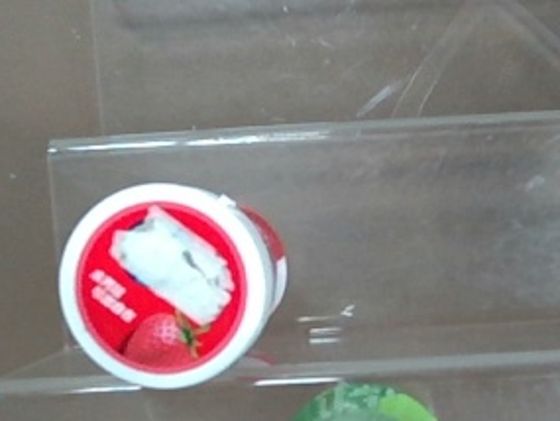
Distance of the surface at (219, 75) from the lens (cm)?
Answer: 37.6 centimetres
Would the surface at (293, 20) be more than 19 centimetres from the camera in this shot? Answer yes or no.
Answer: yes
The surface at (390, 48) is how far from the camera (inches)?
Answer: 14.5 inches
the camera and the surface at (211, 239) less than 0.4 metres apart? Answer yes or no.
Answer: yes
